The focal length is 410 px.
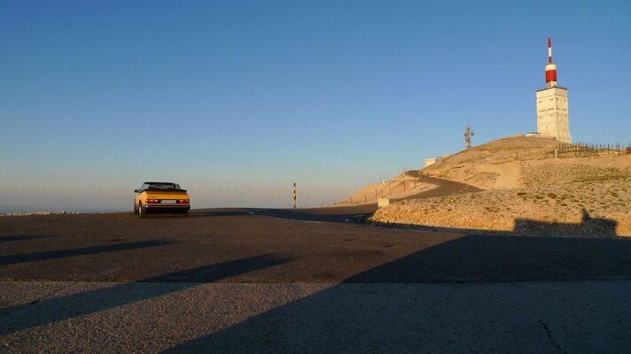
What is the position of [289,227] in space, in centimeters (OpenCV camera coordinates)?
(-94, 180, 1488)

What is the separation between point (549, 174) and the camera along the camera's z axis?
1826 inches

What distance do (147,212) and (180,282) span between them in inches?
509

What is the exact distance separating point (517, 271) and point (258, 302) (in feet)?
14.7

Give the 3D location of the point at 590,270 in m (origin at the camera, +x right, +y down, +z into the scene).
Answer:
(4.67, 1.59, 7.04)

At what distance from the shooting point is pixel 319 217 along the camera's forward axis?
23.8m

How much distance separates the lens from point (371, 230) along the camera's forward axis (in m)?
14.0

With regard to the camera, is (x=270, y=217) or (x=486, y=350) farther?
(x=270, y=217)

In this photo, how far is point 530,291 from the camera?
5633 mm

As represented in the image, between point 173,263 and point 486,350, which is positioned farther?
point 173,263

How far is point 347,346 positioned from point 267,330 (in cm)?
84

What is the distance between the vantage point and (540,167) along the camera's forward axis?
50.8 meters

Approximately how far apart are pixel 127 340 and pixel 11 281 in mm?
3280

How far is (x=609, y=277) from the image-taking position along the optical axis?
6.55 metres

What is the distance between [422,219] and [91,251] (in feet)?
49.7

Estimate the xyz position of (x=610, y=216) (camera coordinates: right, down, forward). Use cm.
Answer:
(1207, 162, 1700)

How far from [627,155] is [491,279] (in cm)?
4940

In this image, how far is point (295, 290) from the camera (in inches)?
218

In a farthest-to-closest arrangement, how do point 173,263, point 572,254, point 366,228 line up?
point 366,228
point 572,254
point 173,263

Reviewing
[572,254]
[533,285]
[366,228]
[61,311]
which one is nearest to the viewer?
[61,311]

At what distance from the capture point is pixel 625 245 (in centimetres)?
1030

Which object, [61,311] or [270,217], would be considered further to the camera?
[270,217]

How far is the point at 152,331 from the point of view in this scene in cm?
404
